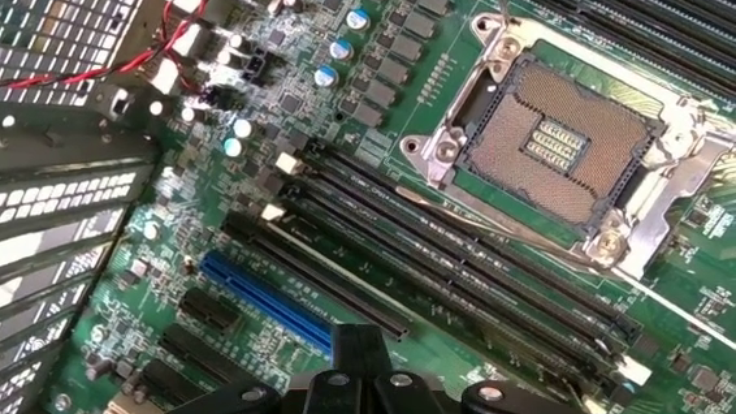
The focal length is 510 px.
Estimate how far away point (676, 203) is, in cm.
18.4
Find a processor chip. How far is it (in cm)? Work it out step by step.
Pixel: (555, 143)
Edge pixels: (490, 107), (627, 181)
Apparent span = √((627 - 490)² + (181 - 107)²) = 156 px
Actual span ≈ 5.8 cm
Depth = focal length × actual span / apparent span = 510 × 5.8 / 156 = 19.0 cm
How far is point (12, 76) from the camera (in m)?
0.159
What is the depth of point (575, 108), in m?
0.196
